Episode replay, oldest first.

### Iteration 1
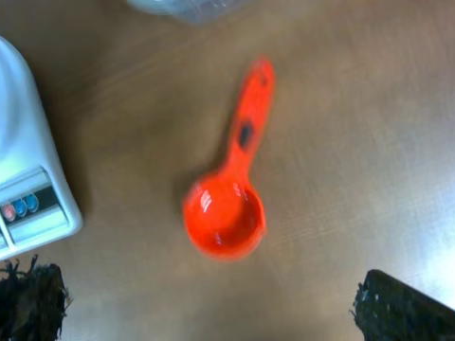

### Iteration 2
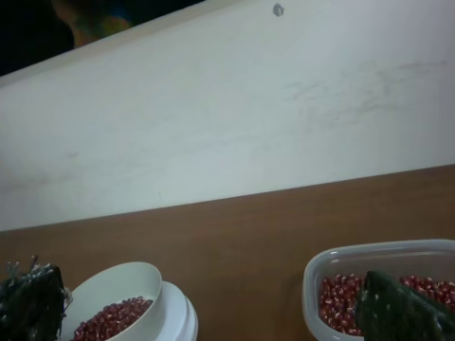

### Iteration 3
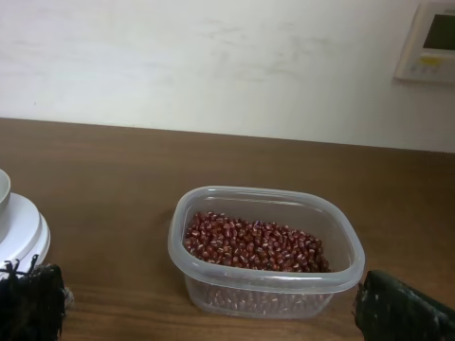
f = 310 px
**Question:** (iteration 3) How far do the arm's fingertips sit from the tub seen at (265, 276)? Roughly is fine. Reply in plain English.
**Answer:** 5 inches from the fingertips.

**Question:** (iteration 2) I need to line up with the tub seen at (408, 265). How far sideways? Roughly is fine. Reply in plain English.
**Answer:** Something like 7 inches to the right.

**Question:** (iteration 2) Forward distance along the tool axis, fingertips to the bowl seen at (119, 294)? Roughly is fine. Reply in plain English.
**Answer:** 8 inches more.

